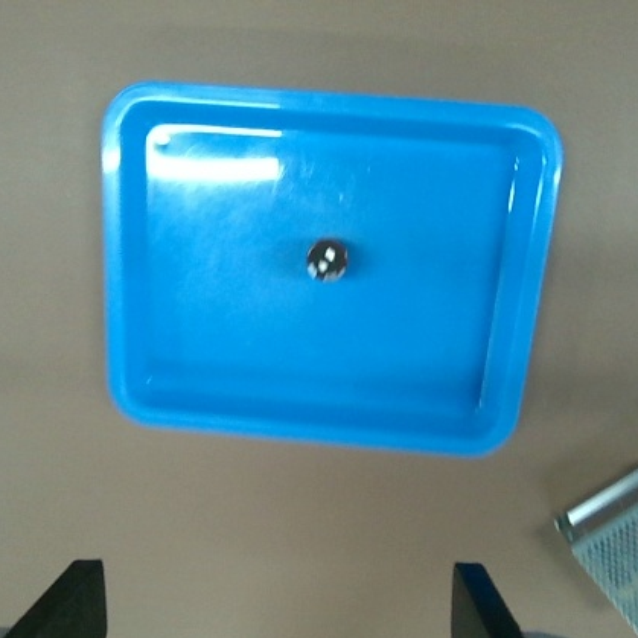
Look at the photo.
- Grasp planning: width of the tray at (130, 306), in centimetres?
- I'd put it at 33.2 centimetres.
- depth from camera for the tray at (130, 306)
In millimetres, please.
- Depth: 472 millimetres.
